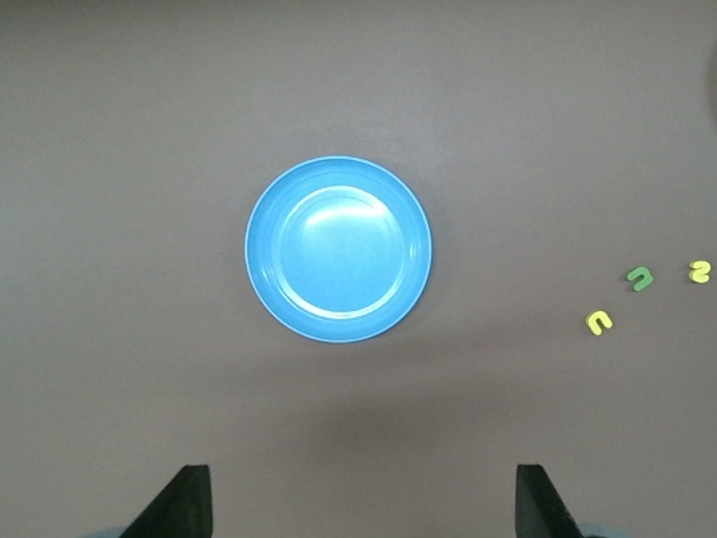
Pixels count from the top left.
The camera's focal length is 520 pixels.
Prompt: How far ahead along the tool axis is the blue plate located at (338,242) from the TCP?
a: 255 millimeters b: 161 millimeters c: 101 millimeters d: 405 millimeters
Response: d

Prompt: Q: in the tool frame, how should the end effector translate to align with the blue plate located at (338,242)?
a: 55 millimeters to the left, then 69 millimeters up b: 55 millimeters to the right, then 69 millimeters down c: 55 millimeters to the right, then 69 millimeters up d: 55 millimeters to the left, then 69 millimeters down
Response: a

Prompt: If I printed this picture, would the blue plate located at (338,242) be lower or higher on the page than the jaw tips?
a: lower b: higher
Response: b

